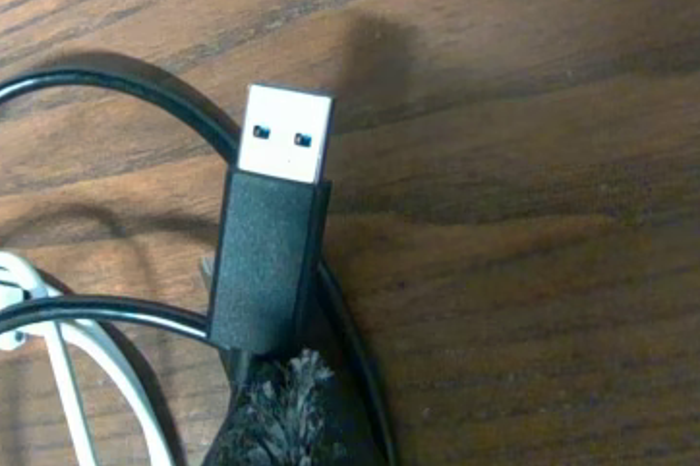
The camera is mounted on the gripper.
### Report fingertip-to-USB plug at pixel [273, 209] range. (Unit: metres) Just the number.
0.03

